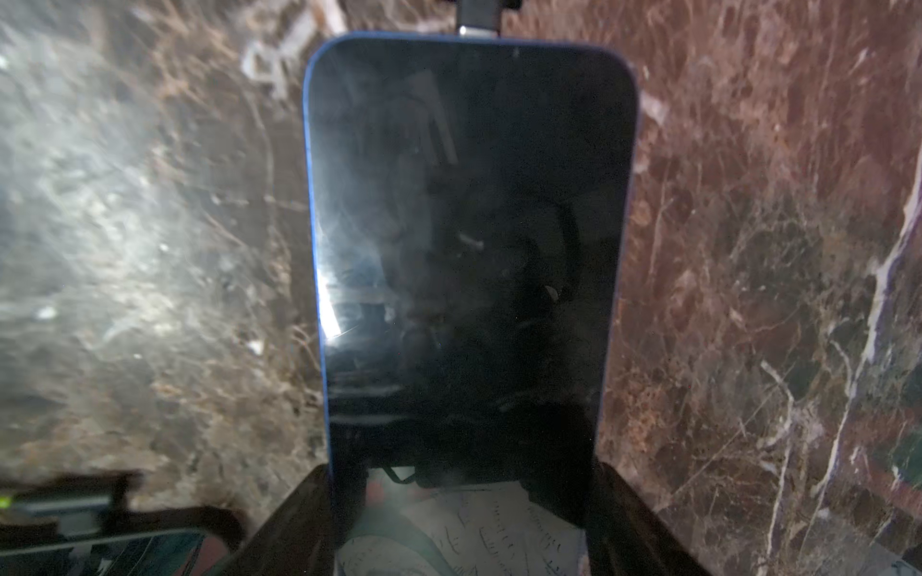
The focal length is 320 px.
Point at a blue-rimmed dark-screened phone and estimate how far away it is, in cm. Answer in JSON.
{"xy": [488, 318], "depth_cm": 7.5}
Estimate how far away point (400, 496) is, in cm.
8.4
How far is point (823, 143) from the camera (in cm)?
13.1
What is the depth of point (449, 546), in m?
0.088
